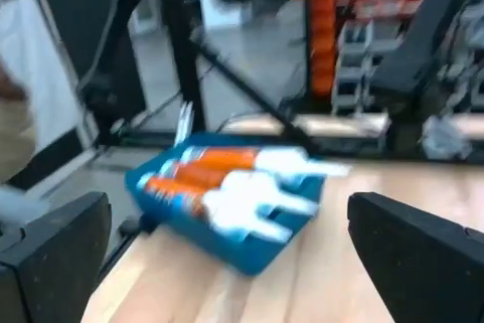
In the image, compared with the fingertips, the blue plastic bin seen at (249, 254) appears lower.
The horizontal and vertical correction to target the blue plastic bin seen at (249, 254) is 4.4 cm right and 18.2 cm down.
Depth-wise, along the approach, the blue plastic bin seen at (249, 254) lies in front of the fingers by 19.0 cm.
